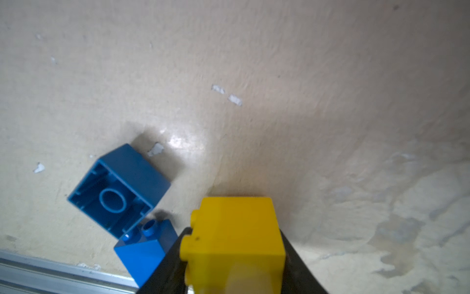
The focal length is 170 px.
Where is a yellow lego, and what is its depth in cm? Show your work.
Location: (232, 251)
Edge pixels: (180, 245), (283, 245)
Span in the image = 283 - 180 = 103 px
True span ≈ 4.3 cm
Distance from the camera = focal length × true span / span in the image = 170 × 4.3 / 103 = 7.1 cm
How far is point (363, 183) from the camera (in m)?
0.09
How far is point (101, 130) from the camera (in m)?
0.09
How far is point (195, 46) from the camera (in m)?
0.07
